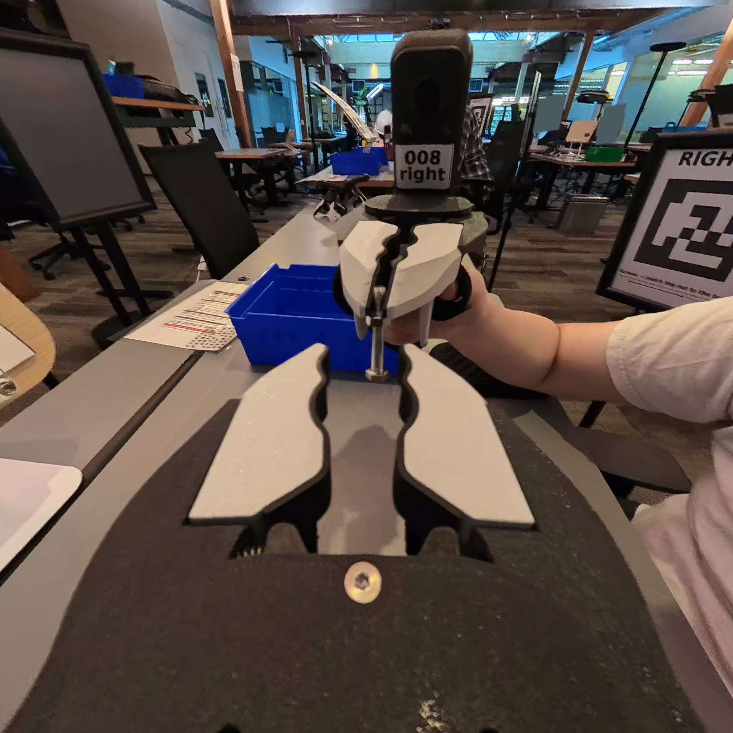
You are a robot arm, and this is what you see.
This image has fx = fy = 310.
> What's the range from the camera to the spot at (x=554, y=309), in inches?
87.3 inches
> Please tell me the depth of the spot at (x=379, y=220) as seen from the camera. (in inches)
8.0 inches
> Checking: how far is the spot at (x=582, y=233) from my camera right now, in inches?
146.1 inches
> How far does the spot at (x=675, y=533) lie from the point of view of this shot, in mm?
318 millimetres
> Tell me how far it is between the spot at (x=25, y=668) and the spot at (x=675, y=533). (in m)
0.578 metres
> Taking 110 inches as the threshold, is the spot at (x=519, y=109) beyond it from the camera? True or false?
True
